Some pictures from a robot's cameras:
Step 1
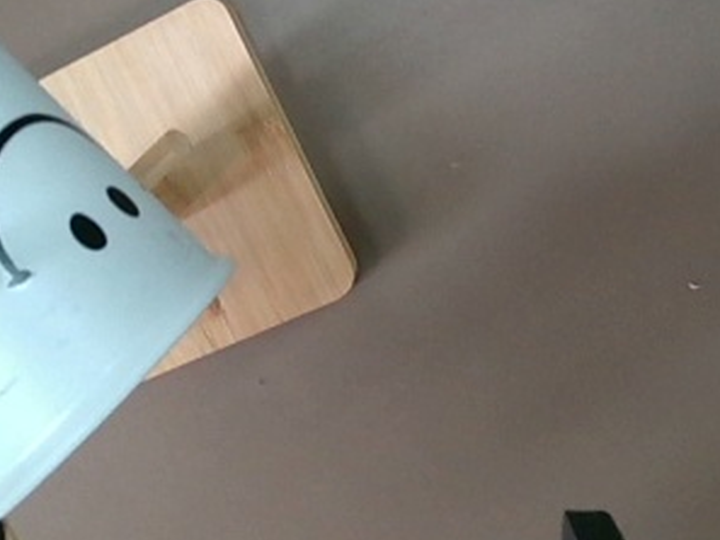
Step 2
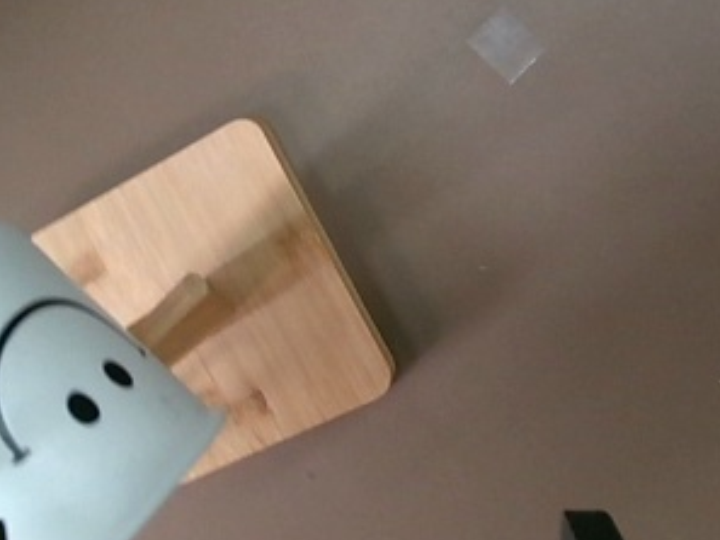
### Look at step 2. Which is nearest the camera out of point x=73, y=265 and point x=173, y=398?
point x=173, y=398

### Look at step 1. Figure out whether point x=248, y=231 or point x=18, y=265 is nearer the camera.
point x=18, y=265

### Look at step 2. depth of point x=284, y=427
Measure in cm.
50.8

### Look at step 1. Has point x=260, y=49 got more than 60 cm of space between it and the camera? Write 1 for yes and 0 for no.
0

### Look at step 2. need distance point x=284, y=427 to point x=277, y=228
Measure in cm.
10.8

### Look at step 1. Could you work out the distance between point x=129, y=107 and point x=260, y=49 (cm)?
7.1

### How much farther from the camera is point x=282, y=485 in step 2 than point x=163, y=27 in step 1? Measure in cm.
8.8

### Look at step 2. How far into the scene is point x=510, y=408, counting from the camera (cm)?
48.5

